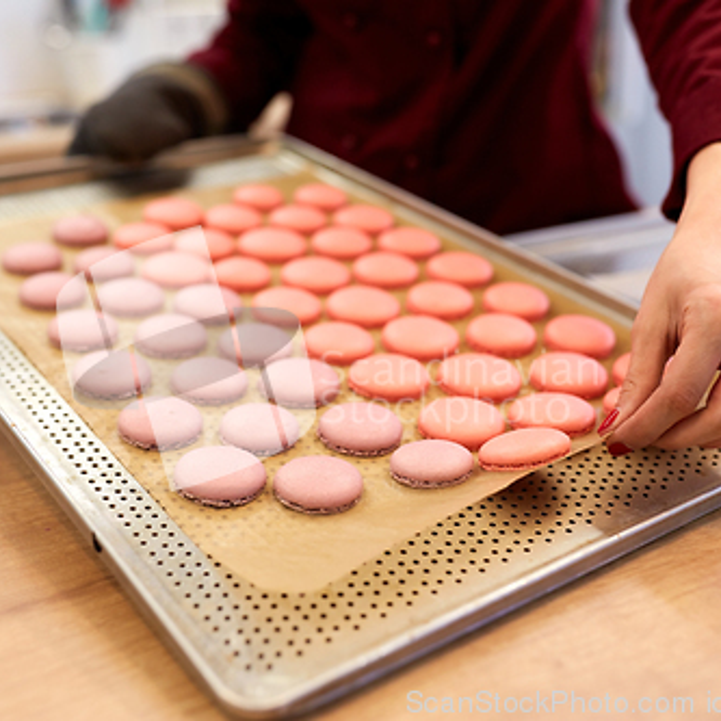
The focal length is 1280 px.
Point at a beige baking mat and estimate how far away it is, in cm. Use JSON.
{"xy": [252, 525], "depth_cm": 61.0}
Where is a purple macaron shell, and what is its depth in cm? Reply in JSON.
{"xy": [219, 475], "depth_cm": 62.8}
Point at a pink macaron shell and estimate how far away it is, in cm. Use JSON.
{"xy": [525, 449], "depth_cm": 64.7}
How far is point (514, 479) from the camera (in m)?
0.627
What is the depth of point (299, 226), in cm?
94.9
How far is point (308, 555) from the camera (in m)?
0.589
